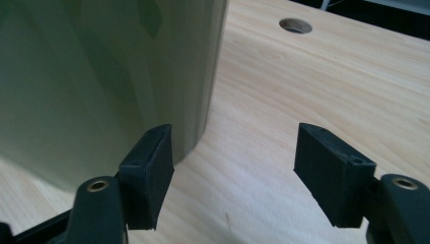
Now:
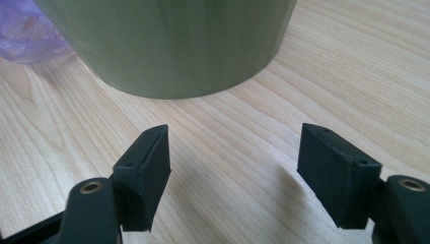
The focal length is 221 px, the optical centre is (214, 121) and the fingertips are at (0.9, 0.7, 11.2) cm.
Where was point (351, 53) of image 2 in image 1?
[255, 124]
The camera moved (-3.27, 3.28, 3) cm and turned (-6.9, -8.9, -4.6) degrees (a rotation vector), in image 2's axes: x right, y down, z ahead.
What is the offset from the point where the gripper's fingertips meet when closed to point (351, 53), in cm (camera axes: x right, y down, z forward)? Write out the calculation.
In image 1: (255, 124)
Lens distortion: small
With the camera's turn undone = (255, 124) rotated by (6.9, 8.9, 4.6) degrees = (293, 102)
Shift in x = 293 − 351 = -58 px
Pixels from centre = 293 − 214 = 79 px
Depth = (focal length × move right − pixels from centre × move ahead) ÷ shift = (221 × (-3.27) − 79 × 3) ÷ (-58) = (-722.67 − 237) ÷ (-58) = -959.67 ÷ (-58) = 16.5 cm
Right of the camera = (x − centre x) × depth ÷ focal length = (351 − 214) × 16.5 ÷ 221 = 10.2 cm
Down from the camera = (y − centre y) × depth ÷ focal length = (53 − 121) × 16.5 ÷ 221 = -5.1 cm
Offset = (right, down, depth) − fingertips = (10.2, -5.1, 16.5) − (0.9, 0.7, 11.2) = (9.3, -5.8, 5.3) cm
Would the fingertips close on that exact spot? no
